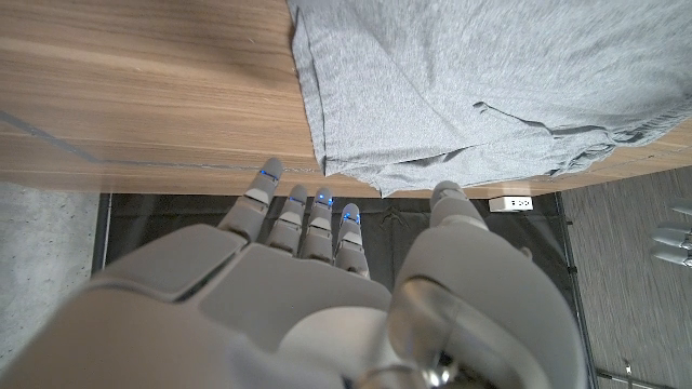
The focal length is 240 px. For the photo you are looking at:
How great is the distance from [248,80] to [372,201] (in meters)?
0.620

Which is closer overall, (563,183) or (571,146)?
(571,146)

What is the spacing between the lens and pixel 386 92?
0.774ft

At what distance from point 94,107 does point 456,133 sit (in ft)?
1.400

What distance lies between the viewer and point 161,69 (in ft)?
0.663

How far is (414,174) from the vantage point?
0.540m

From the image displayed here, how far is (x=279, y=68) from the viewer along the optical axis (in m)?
0.208

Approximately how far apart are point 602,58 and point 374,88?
0.193 meters

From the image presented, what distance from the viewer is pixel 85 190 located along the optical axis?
55.7 cm

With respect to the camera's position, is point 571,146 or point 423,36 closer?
point 423,36

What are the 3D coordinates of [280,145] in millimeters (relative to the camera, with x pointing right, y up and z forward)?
(-93, 78, 364)

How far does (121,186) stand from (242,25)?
57.4cm

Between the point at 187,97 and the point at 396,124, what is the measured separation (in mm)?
234

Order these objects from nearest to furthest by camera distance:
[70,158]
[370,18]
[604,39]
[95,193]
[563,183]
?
[370,18] → [604,39] → [70,158] → [95,193] → [563,183]

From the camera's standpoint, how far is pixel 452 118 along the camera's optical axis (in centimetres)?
29.6

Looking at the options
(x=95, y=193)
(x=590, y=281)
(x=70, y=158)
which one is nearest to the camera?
(x=70, y=158)

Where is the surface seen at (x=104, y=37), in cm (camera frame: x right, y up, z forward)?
(-16.7, 10.7, 16.9)

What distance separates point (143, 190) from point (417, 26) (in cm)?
69.3

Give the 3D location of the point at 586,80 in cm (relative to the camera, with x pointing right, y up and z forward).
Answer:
(23.4, 10.6, 22.9)

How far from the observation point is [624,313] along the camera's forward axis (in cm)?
140.9

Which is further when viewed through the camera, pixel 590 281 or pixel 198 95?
pixel 590 281

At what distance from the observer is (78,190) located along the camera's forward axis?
55.1 centimetres

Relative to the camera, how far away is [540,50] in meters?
0.192
